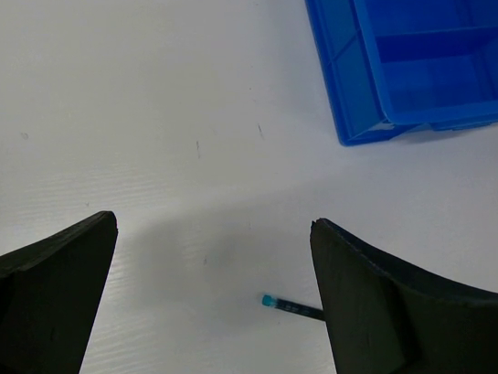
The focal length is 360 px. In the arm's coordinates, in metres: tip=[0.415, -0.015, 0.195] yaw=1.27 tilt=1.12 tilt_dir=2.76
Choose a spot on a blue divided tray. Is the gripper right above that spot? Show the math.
Blue divided tray: pixel (418, 36)
Spot straight below the gripper: (186, 247)
Error right in the picture ≈ 0.211 m
Error up in the picture ≈ 0.201 m
Picture right, in the arm's axes = (cos(yaw), sin(yaw)) = (cos(1.27), sin(1.27)) = (0.296, 0.955)
Picture up, in the arm's axes = (-sin(yaw), cos(yaw)) = (-0.955, 0.296)
Move = error right × picture right + error up × picture up = 0.211 × (0.296, 0.955) + 0.201 × (-0.955, 0.296) = (-0.129, 0.261) m
Goal = tip + move = (0.415, -0.015) + (-0.129, 0.261) = (0.286, 0.246) m
Distance to move = √((-0.129)² + 0.261²) = 0.291 m
Lined up (within 0.02 m)? 0.291 ≥ 0.02, so no
